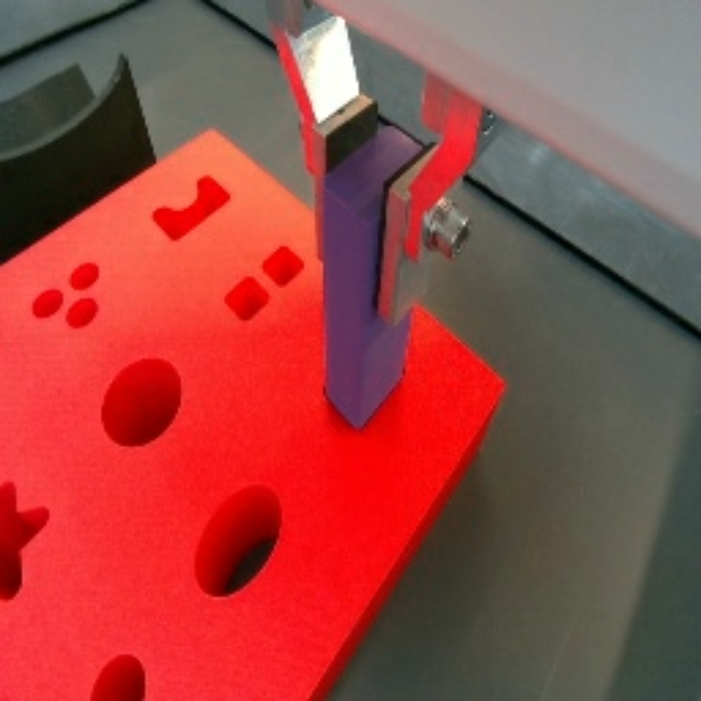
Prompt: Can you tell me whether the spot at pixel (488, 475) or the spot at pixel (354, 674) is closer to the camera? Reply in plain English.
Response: For the spot at pixel (488, 475) versus the spot at pixel (354, 674), closer to the camera is the spot at pixel (354, 674).

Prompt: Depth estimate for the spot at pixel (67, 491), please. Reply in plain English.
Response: The distance from the camera to the spot at pixel (67, 491) is 0.171m.

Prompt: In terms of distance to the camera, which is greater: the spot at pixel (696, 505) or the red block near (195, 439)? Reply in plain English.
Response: Of the spot at pixel (696, 505) and the red block near (195, 439), the one farther from the camera is the spot at pixel (696, 505).

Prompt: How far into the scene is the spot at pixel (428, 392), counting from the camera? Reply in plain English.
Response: Along the camera's viewing axis, the spot at pixel (428, 392) is 0.196m out.

